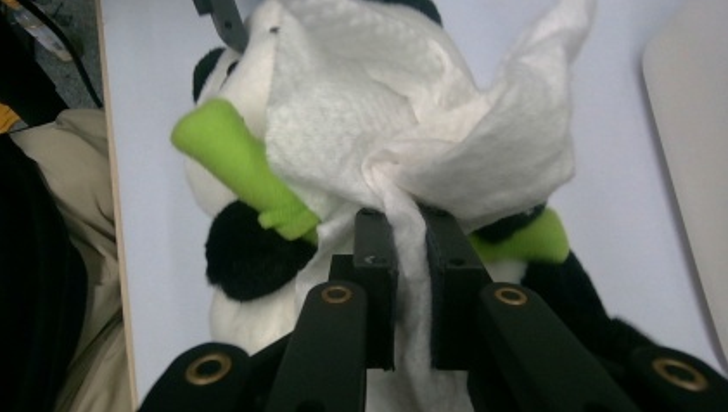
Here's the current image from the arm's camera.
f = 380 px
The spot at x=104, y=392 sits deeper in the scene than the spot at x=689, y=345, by nine centimetres.
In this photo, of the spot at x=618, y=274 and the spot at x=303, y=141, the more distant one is the spot at x=618, y=274.
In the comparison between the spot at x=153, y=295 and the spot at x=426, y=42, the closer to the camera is the spot at x=426, y=42.
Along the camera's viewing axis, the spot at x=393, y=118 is ten centimetres out.
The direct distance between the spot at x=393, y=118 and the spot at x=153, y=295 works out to eighteen centimetres.
